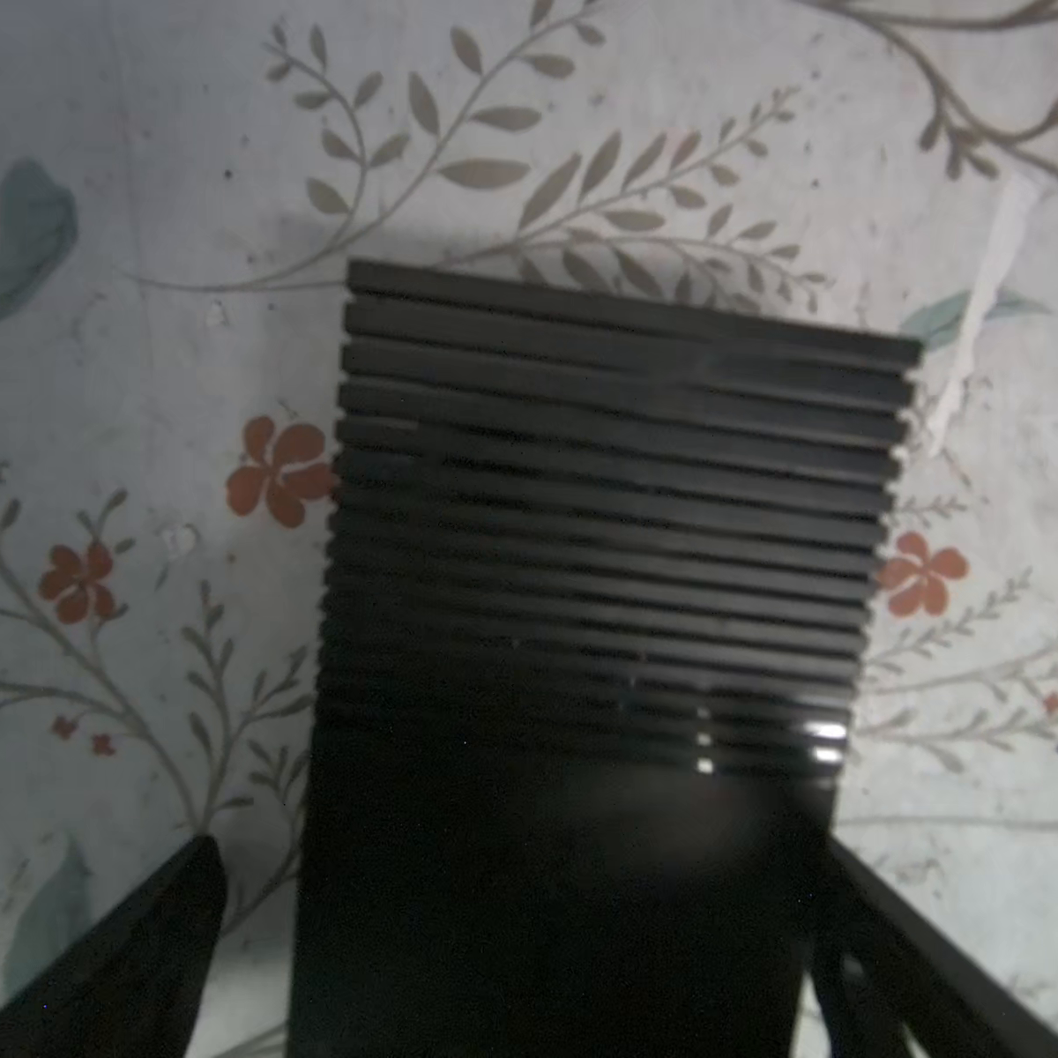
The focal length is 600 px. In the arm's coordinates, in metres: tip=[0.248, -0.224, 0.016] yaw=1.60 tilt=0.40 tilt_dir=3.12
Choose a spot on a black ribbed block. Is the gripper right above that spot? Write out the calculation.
Black ribbed block: at (614, 512)
Spot straight below the gripper: (502, 873)
Error right in the picture ≈ 0.013 m
Error up in the picture ≈ 0.054 m
Picture right, in the arm's axes = (cos(yaw), sin(yaw)) = (cos(1.60), sin(1.60)) = (-0.029, 1.000)
Picture up, in the arm's axes = (-sin(yaw), cos(yaw)) = (-1.000, -0.029)
Move = error right · picture right + error up · picture up = 0.013 · (-0.029, 1.000) + 0.054 · (-1.000, -0.029) = (-0.054, 0.011) m
Target = tip + move = (0.248, -0.224) + (-0.054, 0.011) = (0.194, -0.213) m
Distance to move = √((-0.054)² + 0.011²) = 0.055 m
Lined up (within 0.02 m)? 0.055 ≥ 0.02, so no
